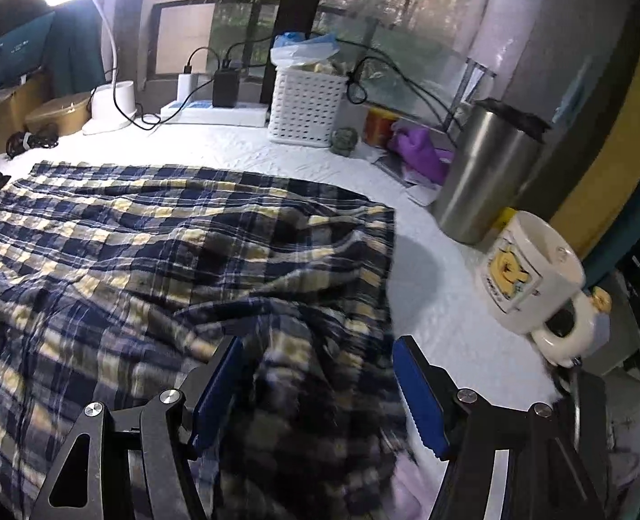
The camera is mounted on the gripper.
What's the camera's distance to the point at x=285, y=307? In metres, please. Estimated at 0.144m.
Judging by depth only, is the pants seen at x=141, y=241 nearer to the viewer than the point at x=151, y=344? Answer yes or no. no
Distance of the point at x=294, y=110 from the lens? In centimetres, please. Roughly 34.5cm from the viewpoint.
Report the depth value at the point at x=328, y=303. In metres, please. The camera is 0.177m from the point at x=328, y=303.
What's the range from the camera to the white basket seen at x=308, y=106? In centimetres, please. 34.3cm, roughly.
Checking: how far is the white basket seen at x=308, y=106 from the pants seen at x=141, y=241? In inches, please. It comes to 11.1in.
